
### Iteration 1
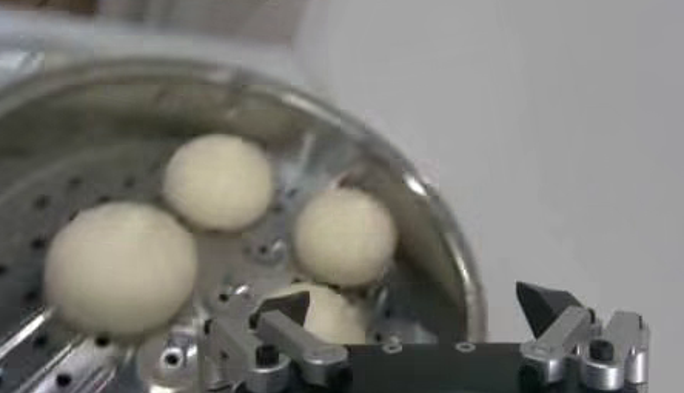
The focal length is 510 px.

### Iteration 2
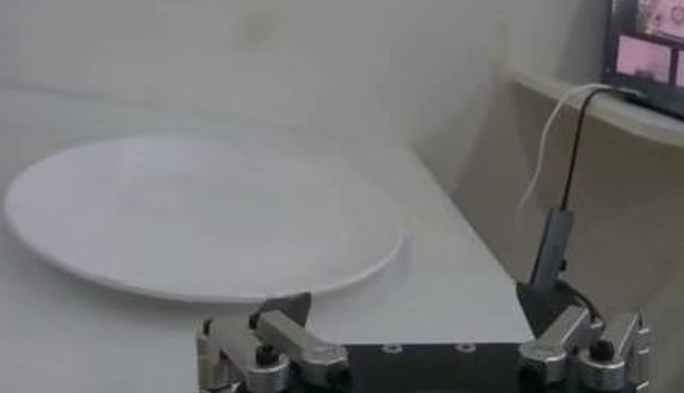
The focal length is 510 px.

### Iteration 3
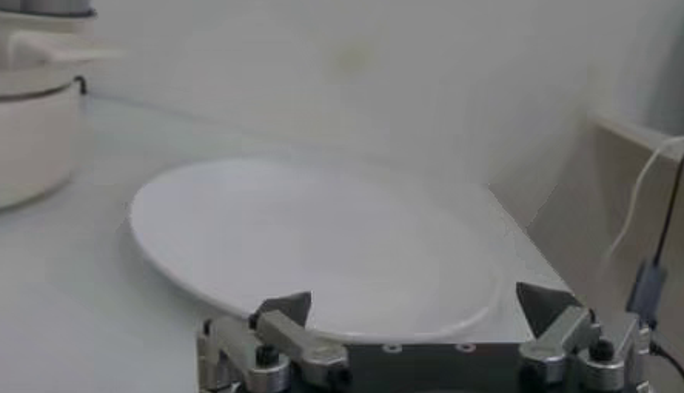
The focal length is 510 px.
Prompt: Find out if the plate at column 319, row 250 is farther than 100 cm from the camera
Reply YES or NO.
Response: NO

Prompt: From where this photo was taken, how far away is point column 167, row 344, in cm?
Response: 31.3

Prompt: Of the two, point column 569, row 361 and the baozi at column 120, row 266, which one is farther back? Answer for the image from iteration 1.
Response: baozi at column 120, row 266

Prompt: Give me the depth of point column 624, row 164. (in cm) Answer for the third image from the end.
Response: 47.6

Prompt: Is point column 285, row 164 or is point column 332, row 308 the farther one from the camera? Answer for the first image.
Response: point column 285, row 164

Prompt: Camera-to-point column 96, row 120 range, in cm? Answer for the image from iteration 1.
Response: 35.5

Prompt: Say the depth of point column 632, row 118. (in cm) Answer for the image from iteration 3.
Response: 77.5

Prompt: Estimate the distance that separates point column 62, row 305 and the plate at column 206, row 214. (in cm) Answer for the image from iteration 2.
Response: 15.6

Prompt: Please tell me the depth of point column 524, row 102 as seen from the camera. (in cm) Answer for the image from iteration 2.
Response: 81.7

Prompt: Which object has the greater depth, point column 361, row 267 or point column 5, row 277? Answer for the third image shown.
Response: point column 361, row 267

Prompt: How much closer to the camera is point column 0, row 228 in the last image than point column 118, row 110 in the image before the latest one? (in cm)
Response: 33.2

